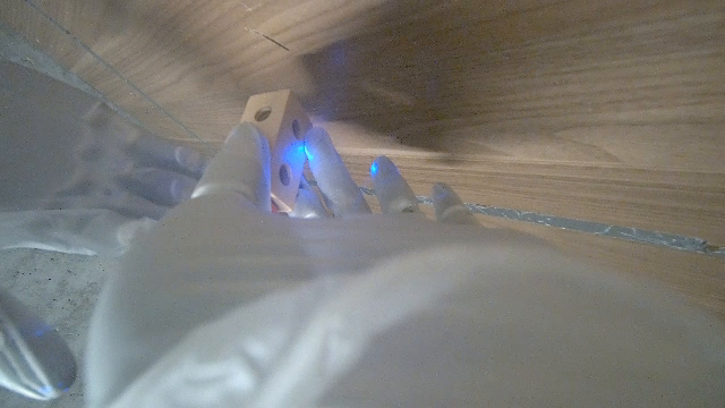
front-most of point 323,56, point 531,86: Point 531,86.
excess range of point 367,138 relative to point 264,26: 5.8 centimetres.
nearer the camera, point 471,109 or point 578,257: Point 471,109.
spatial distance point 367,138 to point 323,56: 7.8 centimetres.
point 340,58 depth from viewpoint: 17.2 centimetres.
